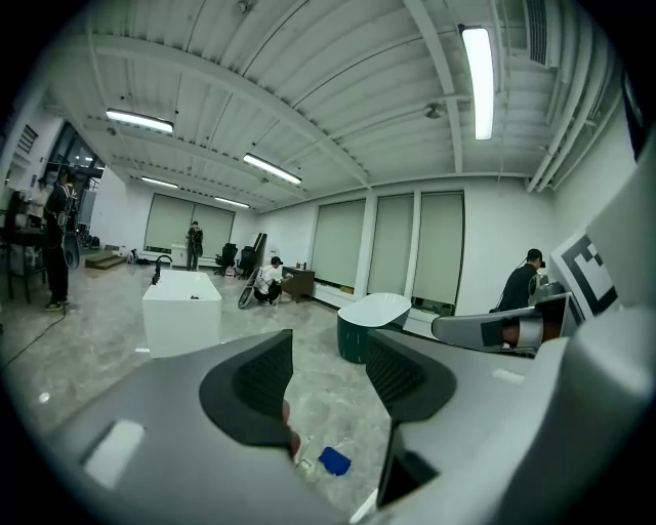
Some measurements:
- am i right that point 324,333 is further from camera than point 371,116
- yes
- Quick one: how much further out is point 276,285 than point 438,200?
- My estimate is 2.2 feet.
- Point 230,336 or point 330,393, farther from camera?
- Looks like point 230,336.
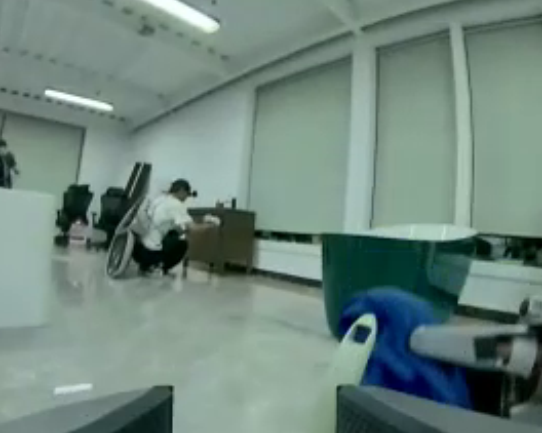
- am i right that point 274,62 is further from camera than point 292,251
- yes
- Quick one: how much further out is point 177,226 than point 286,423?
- My estimate is 6.8 feet.
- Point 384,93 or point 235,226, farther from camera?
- Looks like point 235,226.
